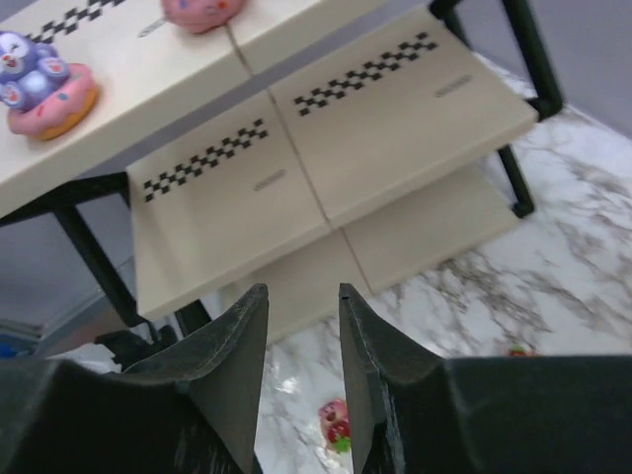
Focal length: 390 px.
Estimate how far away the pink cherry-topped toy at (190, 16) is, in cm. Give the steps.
Physical size ~ 4.2 cm
Edge pixels: (165, 16), (233, 16)
Apparent size = 233 - 165 = 68 px
Distance = focal length * physical size / apparent size = 390 * 4.2 / 68 = 24.1 cm
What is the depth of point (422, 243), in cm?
57.4
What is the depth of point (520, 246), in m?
0.550
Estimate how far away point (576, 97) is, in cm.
61.4
